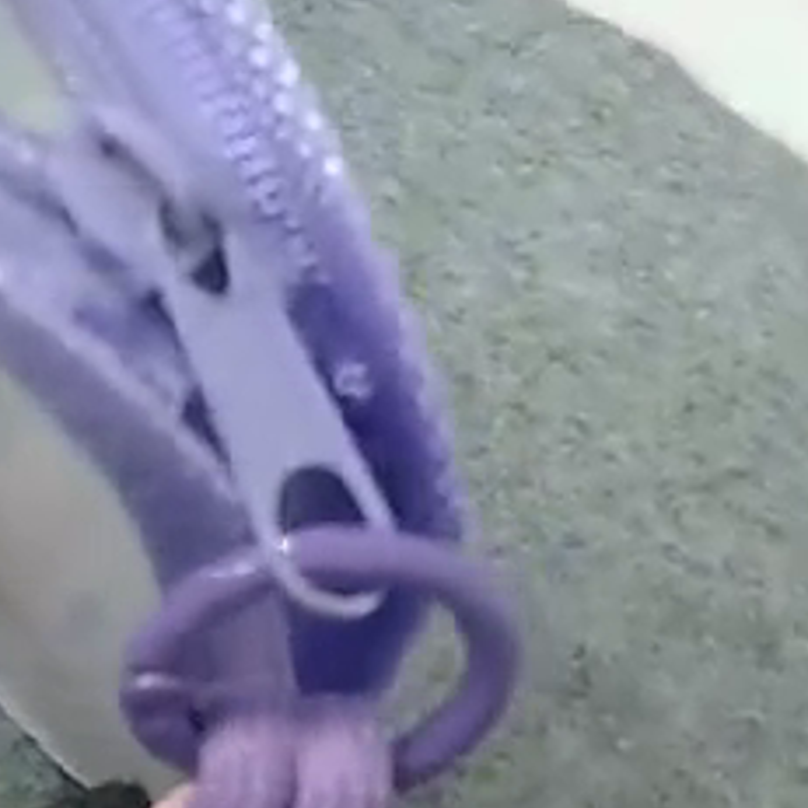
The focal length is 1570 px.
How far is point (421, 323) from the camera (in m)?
0.375
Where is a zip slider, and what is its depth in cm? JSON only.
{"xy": [299, 466], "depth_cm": 10.5}
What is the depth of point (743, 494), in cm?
35.7
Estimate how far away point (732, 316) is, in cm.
40.2
